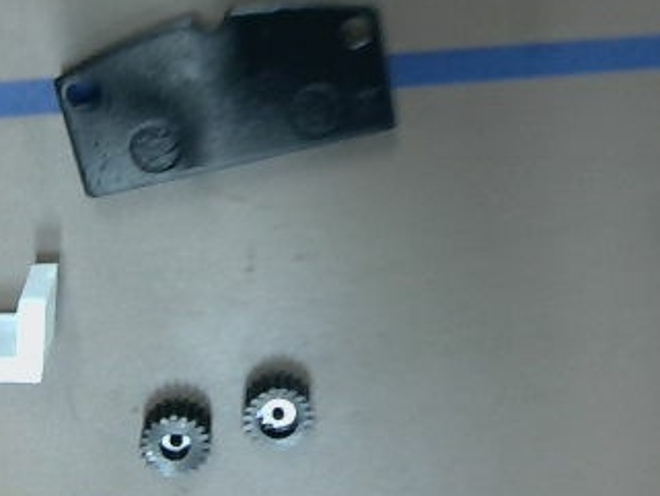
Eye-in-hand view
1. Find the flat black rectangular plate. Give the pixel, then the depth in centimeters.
x=227, y=95, 25.8cm
